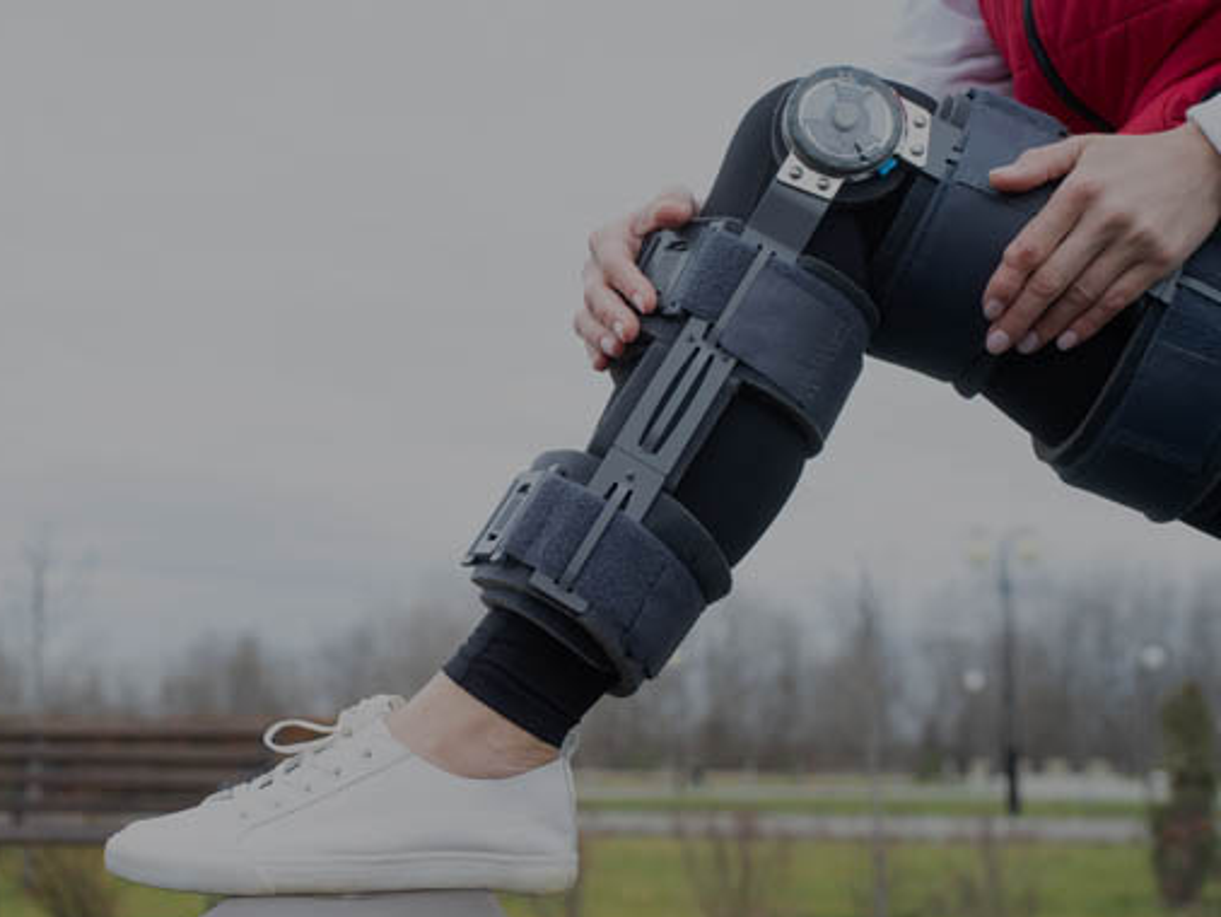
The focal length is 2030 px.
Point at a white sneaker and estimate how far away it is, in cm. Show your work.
Pixel: (360, 821)
Opposite edges: (104, 845), (573, 812)
Size in pixels = sqrt((573 - 104)^2 + (845 - 812)^2) = 470 px
Physical size: about 26.5 cm
Depth = focal length * physical size / size in pixels = 2030 * 26.5 / 470 = 114.5 cm
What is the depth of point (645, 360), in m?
1.120
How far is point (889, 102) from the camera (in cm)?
114.1
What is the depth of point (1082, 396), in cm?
117.5
